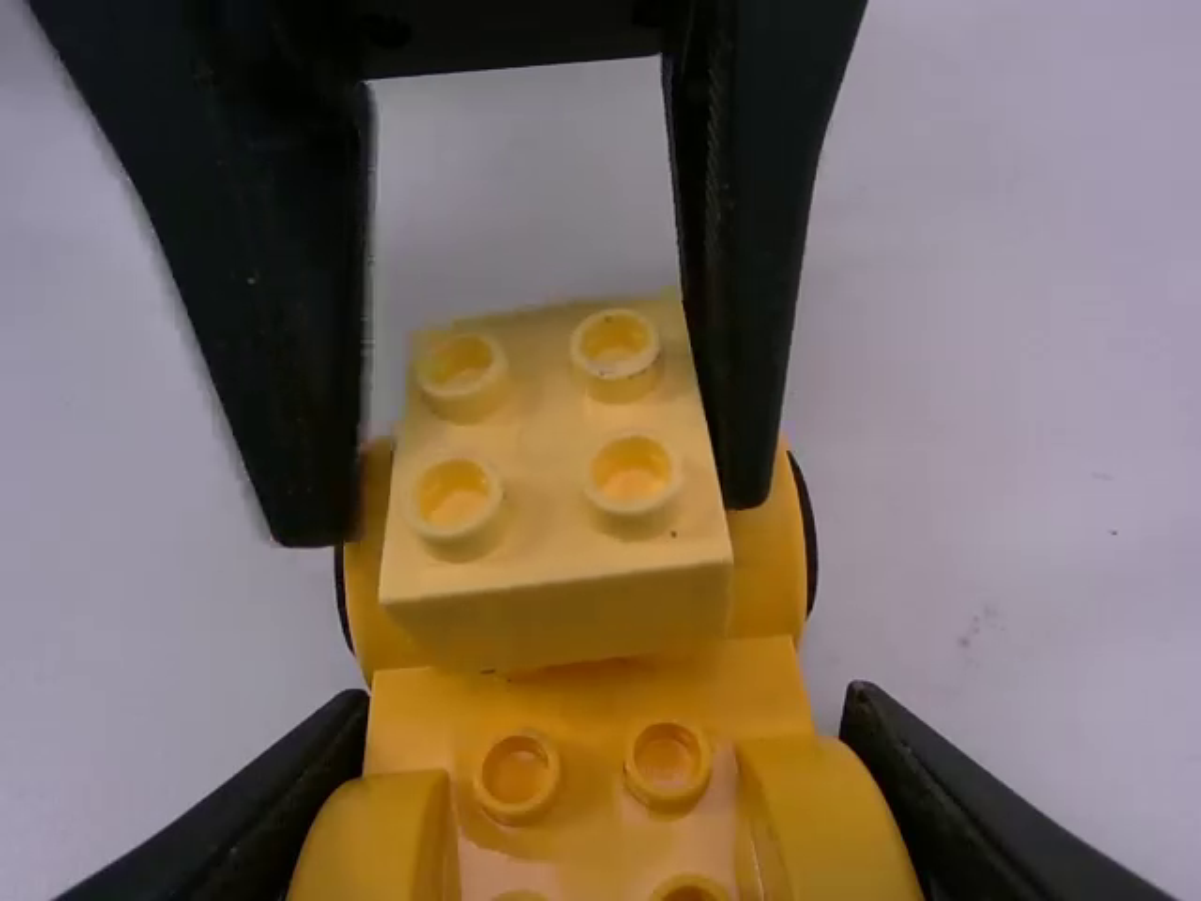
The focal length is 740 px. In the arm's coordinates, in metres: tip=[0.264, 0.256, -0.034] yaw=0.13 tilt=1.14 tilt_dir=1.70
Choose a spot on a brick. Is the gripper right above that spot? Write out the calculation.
Brick: at (554, 472)
Going straight down, the gripper lands at: (608, 729)
Error right in the image ≈ -0.005 m
Error up in the image ≈ 0.012 m
Image right, in the arm's axes = (cos(yaw), sin(yaw)) = (cos(0.13), sin(0.13)) = (0.992, 0.130)
Image up, in the arm's axes = (-sin(yaw), cos(yaw)) = (-0.130, 0.992)
Move = error right · image right + error up · image up = -0.005 · (0.992, 0.130) + 0.012 · (-0.130, 0.992) = (-0.007, 0.011) m
Goal = tip + move = (0.264, 0.256) + (-0.007, 0.011) = (0.257, 0.267) m
Length of the move = √((-0.007)² + 0.011²) = 0.013 m
Lined up (within 0.02 m)? 0.013 < 0.02, so yes
